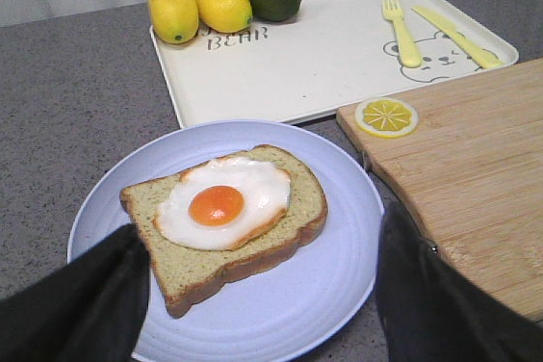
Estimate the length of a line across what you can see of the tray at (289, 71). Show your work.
Actual size ≈ 37.7 cm
Opposite edges: (168, 88), (468, 16)
Size in pixels = √((468 - 168)² + (88 - 16)²) = 309 px
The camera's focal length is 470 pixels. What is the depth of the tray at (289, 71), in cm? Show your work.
Distance = focal length · actual size / size in pixels = 470 · 37.7 / 309 = 57.3 cm
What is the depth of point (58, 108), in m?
0.507
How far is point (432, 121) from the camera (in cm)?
43.4
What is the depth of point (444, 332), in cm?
8.3
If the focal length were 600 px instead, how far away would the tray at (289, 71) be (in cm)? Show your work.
Distance = focal length · actual size / size in pixels = 600 · 37.7 / 309 = 73.2 cm
